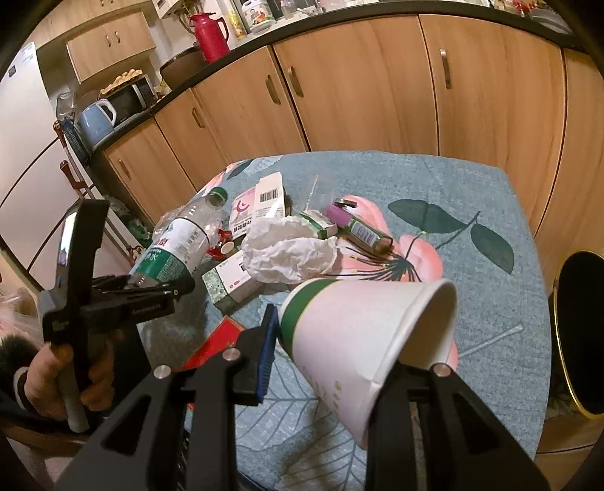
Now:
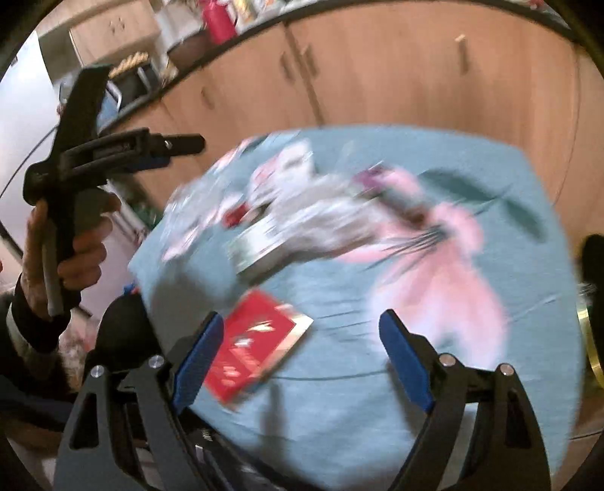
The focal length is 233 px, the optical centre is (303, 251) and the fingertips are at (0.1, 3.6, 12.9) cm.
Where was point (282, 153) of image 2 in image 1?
[258, 186]
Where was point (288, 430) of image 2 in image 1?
[247, 439]
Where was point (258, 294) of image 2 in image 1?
[229, 324]
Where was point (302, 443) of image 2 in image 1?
[258, 451]
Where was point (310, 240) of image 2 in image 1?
[276, 274]
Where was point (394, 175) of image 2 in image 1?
[361, 207]
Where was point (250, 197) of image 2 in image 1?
[229, 227]
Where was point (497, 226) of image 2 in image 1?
[462, 257]
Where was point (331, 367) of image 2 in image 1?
[287, 390]
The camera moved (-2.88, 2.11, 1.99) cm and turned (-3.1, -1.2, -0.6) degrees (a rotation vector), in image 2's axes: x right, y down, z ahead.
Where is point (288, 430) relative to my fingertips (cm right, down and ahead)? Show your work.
In image 1: (247, 439)
Lens distortion: too large to triangulate
Estimated depth ≈ 12.9 cm
Right of the camera ≈ -1.0 cm
Down from the camera ≈ 12.8 cm
From the fingertips = (right, down, depth) − fingertips = (-1.0, 12.8, 12.9) − (0.1, 3.6, 12.9) = (-1.1, 9.2, 0.0) cm
Would the fingertips close on that exact spot? no
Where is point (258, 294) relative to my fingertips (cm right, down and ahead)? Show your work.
In image 1: (229, 324)
Lens distortion: too large to triangulate
Estimated depth ≈ 20.2 cm
Right of the camera = (x − centre x) × depth / focal length = (258 − 303) × 20.2 / 233 = -3.9 cm
Down from the camera = (y − centre y) × depth / focal length = (294 − 251) × 20.2 / 233 = 3.7 cm
From the fingertips = (right, down, depth) − fingertips = (-3.9, 3.7, 20.2) − (0.1, 3.6, 12.9) = (-4.0, 0.1, 7.3) cm
Would the fingertips close on that exact spot? no
